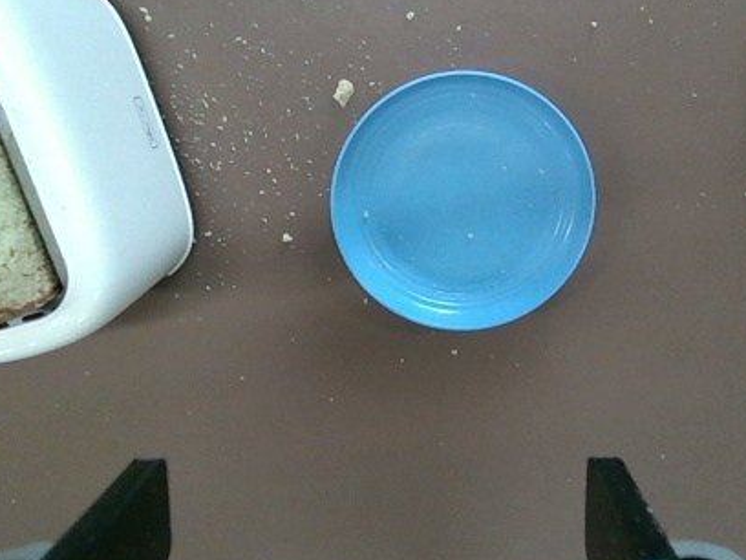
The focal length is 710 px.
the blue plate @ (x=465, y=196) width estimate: 19.7 centimetres.
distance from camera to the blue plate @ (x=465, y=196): 54.7 centimetres.
